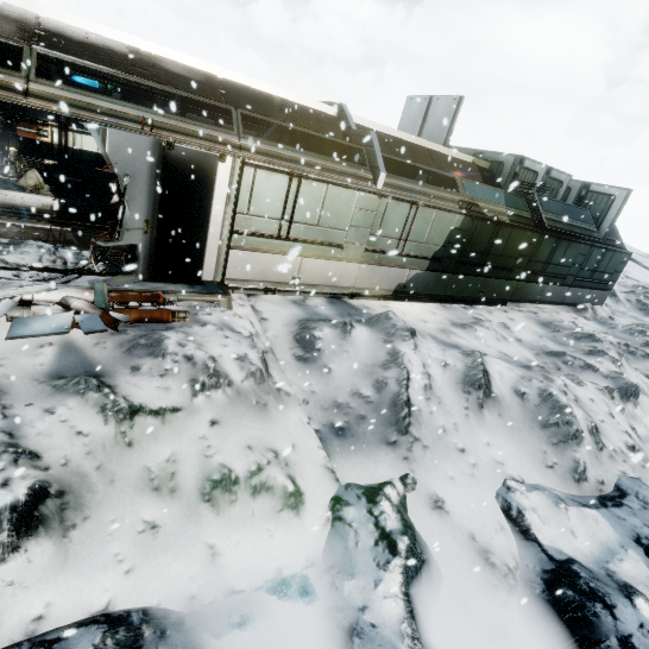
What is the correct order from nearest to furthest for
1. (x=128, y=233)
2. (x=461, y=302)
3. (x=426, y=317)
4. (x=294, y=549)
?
(x=294, y=549) → (x=128, y=233) → (x=426, y=317) → (x=461, y=302)

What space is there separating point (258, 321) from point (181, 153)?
11.8 ft

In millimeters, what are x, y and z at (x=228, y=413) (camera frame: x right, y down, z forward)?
(-1383, 1262, 5424)

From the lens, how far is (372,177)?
9696mm

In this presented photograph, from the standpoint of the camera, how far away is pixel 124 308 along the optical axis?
6.33 m

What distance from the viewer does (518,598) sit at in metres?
4.98

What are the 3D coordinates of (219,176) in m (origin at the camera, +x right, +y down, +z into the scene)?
(-2.14, -3.00, 7.50)

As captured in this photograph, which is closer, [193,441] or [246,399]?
[193,441]

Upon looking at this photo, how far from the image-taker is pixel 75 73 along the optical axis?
10318 millimetres

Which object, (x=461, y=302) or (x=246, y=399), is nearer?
(x=246, y=399)

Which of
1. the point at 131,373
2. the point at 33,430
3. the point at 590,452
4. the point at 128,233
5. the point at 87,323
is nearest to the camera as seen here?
the point at 33,430

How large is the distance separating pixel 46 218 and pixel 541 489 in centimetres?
1386

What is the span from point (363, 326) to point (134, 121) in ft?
19.6

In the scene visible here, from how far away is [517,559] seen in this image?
543cm

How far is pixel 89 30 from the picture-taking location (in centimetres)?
764

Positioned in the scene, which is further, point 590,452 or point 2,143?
point 2,143

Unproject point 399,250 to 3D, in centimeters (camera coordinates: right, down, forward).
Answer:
(207, -207, 1061)

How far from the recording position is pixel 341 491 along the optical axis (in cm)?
544

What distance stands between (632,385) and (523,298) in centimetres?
513

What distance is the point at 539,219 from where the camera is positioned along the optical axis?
13.6 m

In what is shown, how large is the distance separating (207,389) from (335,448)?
222 cm

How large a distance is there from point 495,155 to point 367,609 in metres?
15.6

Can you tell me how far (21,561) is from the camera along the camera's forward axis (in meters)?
3.38
